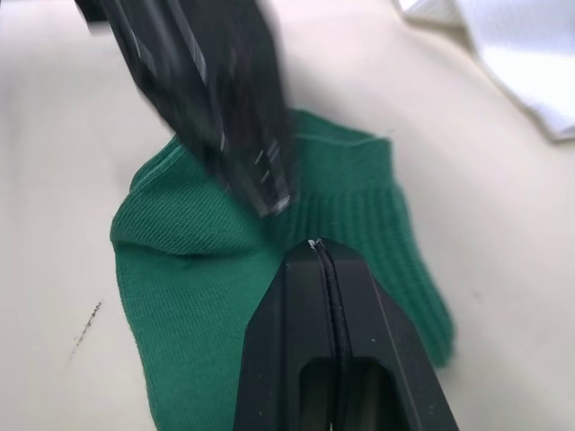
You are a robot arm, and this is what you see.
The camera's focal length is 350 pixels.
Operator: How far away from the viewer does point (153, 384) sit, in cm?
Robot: 9.5
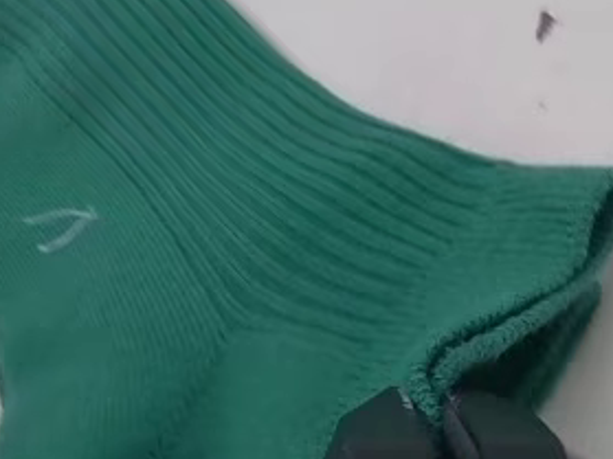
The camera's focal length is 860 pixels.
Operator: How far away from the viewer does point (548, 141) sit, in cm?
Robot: 14.1
